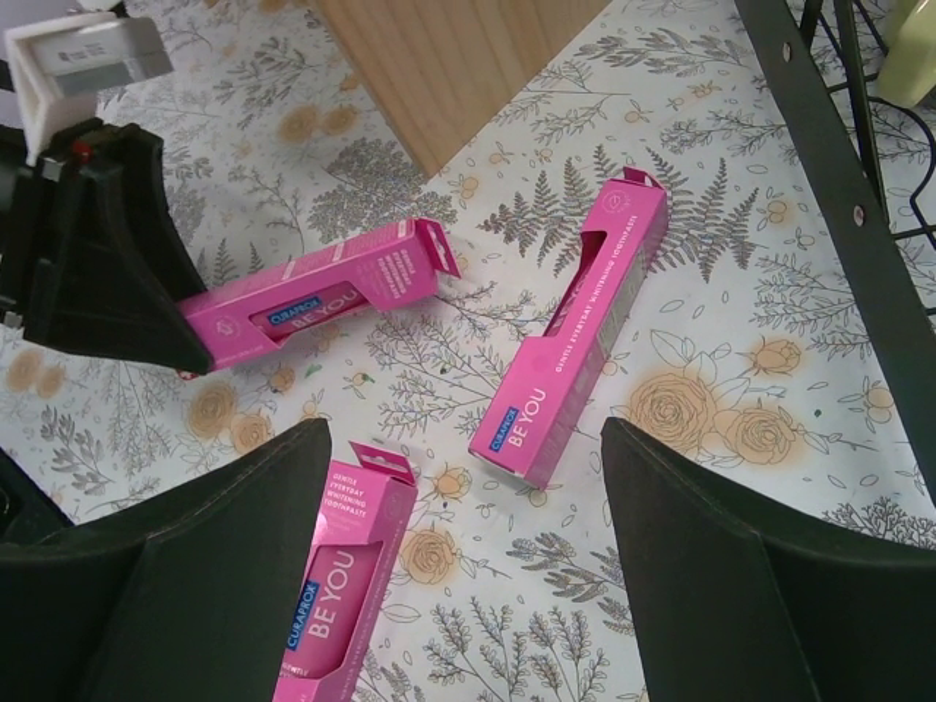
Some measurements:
<question>What's the distance between the gripper's fingertips and the pink toothpaste carton at (382,269), in inches?</question>
<answer>6.8 inches</answer>
